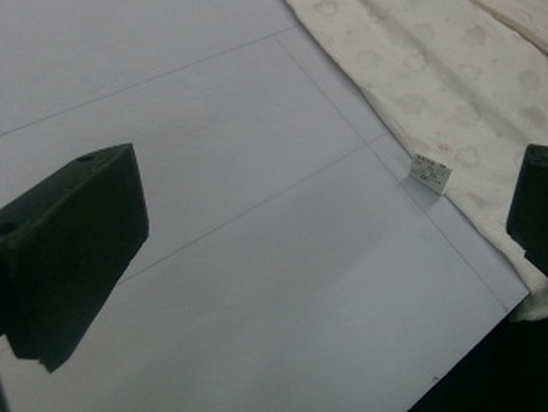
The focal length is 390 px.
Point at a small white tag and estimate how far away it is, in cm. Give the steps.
Position in the image: (430, 173)
Edge pixels: (411, 164), (446, 182)
Size in the image = √((446 - 411)² + (182 - 164)²) = 39 px
Physical size ≈ 1.9 cm
Depth = focal length × physical size / size in the image = 390 × 1.9 / 39 = 19.0 cm
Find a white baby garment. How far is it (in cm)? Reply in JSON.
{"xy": [468, 94], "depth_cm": 23.7}
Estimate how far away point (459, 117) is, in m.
0.229
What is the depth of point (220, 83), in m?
0.216
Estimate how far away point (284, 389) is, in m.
0.152
